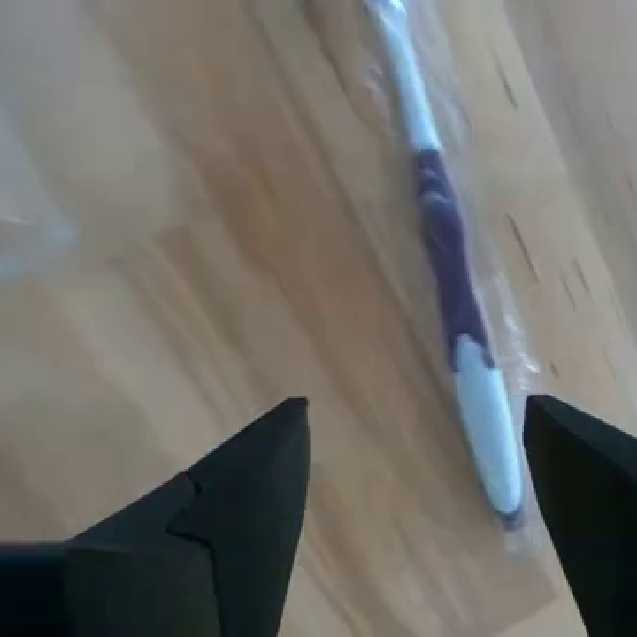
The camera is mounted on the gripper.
Ignoring sideways offset, the purple toothbrush at pixel 460,283 is ahead of the fingertips along the approach axis by 0.058 m.
The lateral and vertical move bringing the gripper in line with the purple toothbrush at pixel 460,283 is 0.014 m to the right and 0.008 m up.
